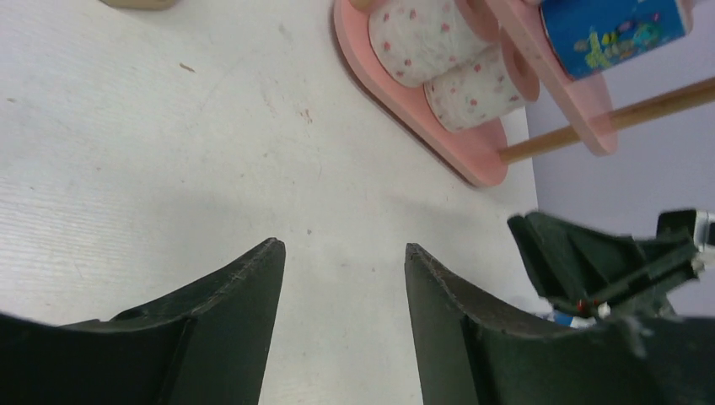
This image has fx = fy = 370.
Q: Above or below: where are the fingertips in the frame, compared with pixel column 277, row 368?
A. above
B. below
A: A
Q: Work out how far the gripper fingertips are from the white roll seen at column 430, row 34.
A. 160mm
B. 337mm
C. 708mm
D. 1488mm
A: B
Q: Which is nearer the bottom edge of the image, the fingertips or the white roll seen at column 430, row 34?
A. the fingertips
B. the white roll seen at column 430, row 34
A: A
